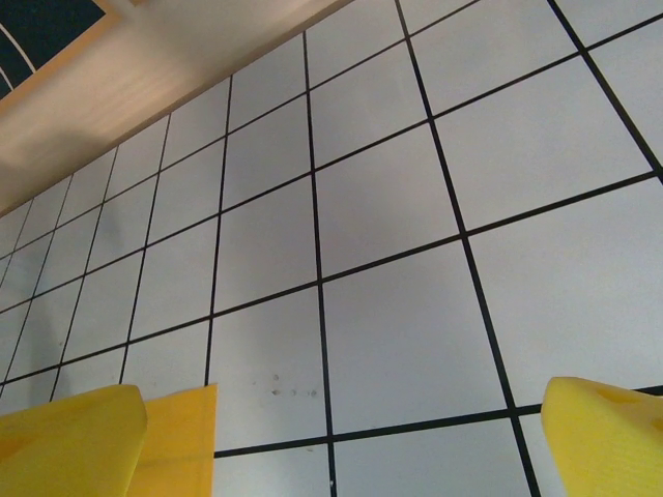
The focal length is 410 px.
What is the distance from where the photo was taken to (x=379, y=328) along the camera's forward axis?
9.66 inches

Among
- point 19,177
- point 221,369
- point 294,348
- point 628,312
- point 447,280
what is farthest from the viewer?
point 19,177

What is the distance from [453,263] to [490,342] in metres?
0.05

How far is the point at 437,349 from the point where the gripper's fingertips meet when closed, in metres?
0.14

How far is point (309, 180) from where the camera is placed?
0.33 m

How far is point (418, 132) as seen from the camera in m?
0.29

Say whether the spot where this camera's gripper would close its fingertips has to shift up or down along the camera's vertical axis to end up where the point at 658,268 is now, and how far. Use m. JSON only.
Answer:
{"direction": "up", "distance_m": 0.027}

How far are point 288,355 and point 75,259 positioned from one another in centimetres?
34.7

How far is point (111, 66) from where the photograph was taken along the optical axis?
48.1 centimetres

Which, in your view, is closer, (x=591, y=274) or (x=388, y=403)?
(x=591, y=274)

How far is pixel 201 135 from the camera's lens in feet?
1.47

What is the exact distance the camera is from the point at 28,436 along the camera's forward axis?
69 millimetres

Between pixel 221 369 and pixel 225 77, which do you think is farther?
pixel 225 77

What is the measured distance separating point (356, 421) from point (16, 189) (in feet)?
2.26

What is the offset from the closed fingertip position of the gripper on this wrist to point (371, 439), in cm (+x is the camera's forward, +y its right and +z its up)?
(12.7, 2.0, -6.7)

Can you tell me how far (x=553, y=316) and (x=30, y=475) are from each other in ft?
0.69

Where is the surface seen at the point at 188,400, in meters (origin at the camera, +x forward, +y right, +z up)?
(0.297, -0.105, -0.108)

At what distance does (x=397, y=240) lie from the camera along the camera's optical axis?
265mm

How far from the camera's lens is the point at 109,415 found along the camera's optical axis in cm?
8.1

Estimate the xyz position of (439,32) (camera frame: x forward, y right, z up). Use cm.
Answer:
(32.8, 8.8, 17.8)

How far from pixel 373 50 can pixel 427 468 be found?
0.33 meters

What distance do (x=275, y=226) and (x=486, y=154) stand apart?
0.540 ft

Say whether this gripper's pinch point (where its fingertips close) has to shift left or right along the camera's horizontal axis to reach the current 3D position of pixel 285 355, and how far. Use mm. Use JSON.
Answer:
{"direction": "left", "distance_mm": 32}

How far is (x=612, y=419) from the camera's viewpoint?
0.07m

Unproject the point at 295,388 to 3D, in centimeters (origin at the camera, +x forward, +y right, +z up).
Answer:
(25.7, -2.2, -8.5)

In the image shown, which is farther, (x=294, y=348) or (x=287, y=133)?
(x=287, y=133)

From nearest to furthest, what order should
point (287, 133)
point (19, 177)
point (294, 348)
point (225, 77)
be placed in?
point (294, 348)
point (287, 133)
point (225, 77)
point (19, 177)
